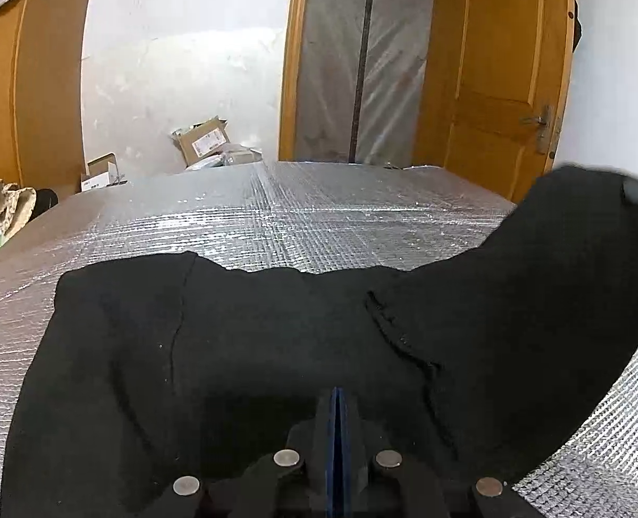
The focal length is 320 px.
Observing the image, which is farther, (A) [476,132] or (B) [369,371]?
(A) [476,132]

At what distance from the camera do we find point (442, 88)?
4.844 feet

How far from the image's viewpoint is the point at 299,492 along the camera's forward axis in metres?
0.056

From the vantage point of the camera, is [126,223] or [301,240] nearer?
[301,240]

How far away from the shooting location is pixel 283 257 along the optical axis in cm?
27.4

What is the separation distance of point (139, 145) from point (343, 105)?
1.083m

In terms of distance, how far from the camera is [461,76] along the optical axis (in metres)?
1.292

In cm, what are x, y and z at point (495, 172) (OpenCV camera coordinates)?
(70.7, -38.0, 115.0)

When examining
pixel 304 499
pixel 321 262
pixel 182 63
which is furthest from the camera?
pixel 182 63

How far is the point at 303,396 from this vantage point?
0.108 m

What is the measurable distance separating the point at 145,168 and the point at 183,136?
0.898 ft

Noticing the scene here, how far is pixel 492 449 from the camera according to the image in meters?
0.093

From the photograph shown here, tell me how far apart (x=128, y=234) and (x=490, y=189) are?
1.290m

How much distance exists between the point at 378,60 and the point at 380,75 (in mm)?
97

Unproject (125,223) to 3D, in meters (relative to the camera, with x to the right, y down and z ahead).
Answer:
(-0.239, -0.053, 0.346)

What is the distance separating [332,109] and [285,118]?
407 mm

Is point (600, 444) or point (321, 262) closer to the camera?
point (600, 444)

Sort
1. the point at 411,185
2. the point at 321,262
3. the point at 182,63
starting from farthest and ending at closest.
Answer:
the point at 182,63
the point at 411,185
the point at 321,262

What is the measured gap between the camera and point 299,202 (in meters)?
0.409

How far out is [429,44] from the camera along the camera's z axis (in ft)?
5.063

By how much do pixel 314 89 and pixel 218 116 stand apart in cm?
56.8

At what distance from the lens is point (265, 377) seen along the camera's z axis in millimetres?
112

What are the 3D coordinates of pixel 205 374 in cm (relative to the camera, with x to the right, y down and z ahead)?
(-4.3, 4.2, 11.1)
